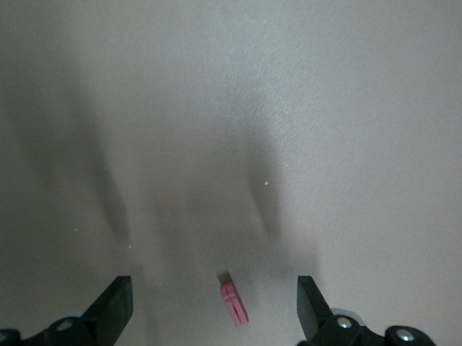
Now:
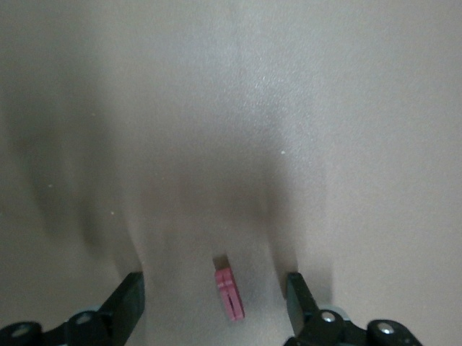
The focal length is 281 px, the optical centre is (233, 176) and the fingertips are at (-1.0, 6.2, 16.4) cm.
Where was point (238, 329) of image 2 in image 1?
[244, 332]
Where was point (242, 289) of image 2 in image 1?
[245, 296]
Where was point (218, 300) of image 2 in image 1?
[225, 309]
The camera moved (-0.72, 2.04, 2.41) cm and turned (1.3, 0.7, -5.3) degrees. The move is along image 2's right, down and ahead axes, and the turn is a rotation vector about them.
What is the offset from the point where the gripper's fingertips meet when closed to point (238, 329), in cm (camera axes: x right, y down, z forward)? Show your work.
Same point in image 1: (244, 332)
Lens distortion: small
Corrected for the turn = (244, 332) rotated by (-1.3, -0.7, 5.3) degrees = (226, 341)
Disparity in x = 226 - 238 = -12 px
Pixels from centre = 226 - 233 = -7 px
Depth = (focal length · move right - pixels from centre · move ahead) / disparity = (281 · (-0.72) - (-7) · 2.41) / (-12) = (-202.32 - (-16.87)) / (-12) = -185.45 / (-12) = 15.5 cm
Right of the camera = (x - centre x) · depth / focal length = (238 - 233) · 15.5 / 281 = 0.3 cm
Down from the camera = (y - centre y) · depth / focal length = (329 - 176) · 15.5 / 281 = 8.4 cm
From the fingertips = (right, down, depth) - fingertips = (0.3, 8.4, 15.5) - (-1.0, 6.2, 16.4) = (1.3, 2.2, -0.9) cm
Between the fingers? no
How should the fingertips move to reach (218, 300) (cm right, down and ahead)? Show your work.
Same point in image 1: (225, 309)
Lens distortion: small
Corrected for the turn = (225, 309) rotated by (-1.3, -0.7, 5.3) degrees = (209, 315)
Disparity in y = 315 - 300 = 15 px
Pixels from centre = 315 - 176 = 139 px
Depth = (focal length · move down - pixels from centre · move ahead) / disparity = (281 · 2.04 - 139 · 2.41) / 15 = (573.24 - 334.99) / 15 = 238.25 / 15 = 15.9 cm
Right of the camera = (x - centre x) · depth / focal length = (218 - 233) · 15.9 / 281 = -0.8 cm
Down from the camera = (y - centre y) · depth / focal length = (300 - 176) · 15.9 / 281 = 7.0 cm
From the fingertips = (right, down, depth) - fingertips = (-0.8, 7.0, 15.9) - (-1.0, 6.2, 16.4) = (0.2, 0.8, -0.5) cm
Between the fingers? yes
